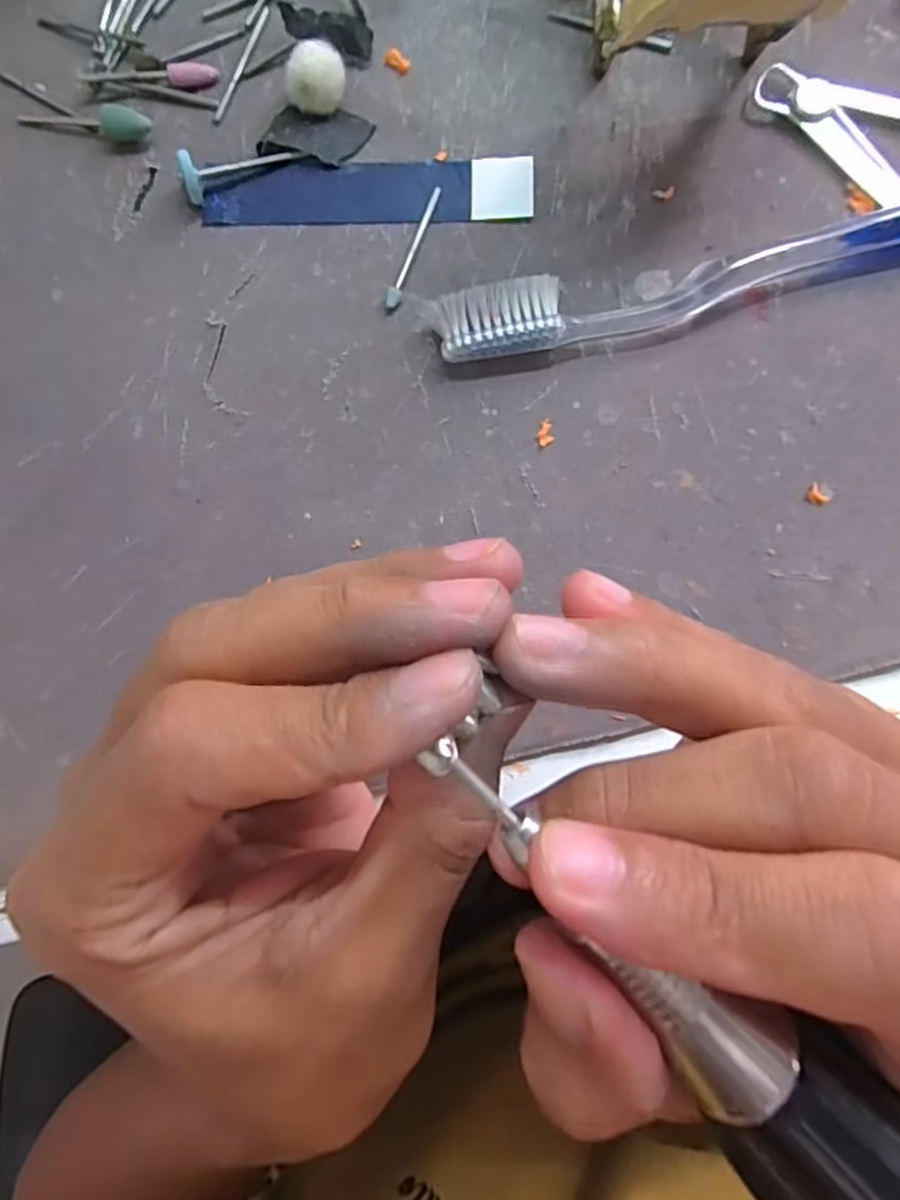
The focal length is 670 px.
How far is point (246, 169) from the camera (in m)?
0.205
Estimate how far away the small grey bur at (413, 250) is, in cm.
20.7
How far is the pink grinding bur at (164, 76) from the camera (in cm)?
21.9
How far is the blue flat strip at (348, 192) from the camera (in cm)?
21.1
